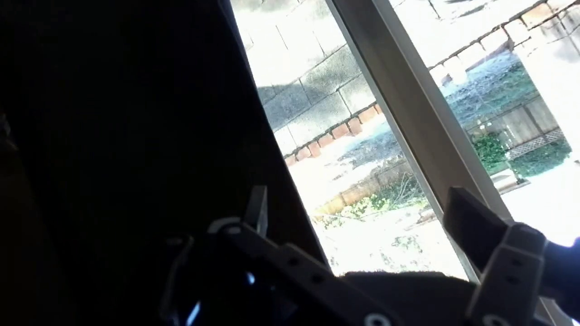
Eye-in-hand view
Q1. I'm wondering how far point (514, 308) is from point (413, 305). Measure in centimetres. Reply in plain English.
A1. The distance separating point (413, 305) and point (514, 308) is roughly 2.2 centimetres.

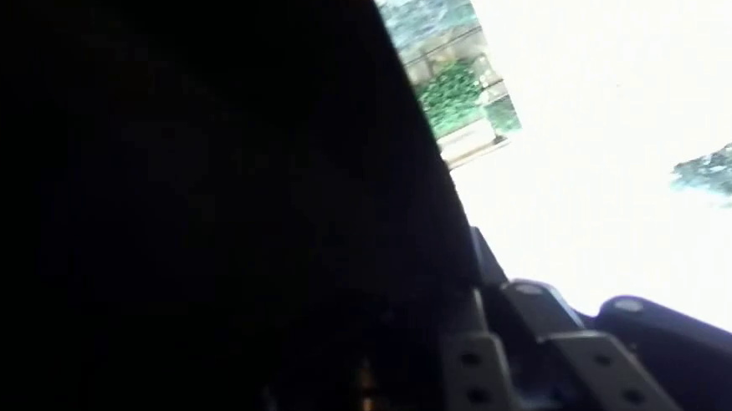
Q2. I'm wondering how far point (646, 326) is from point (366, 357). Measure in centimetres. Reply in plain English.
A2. The distance separating point (366, 357) and point (646, 326) is roughly 5.3 centimetres.

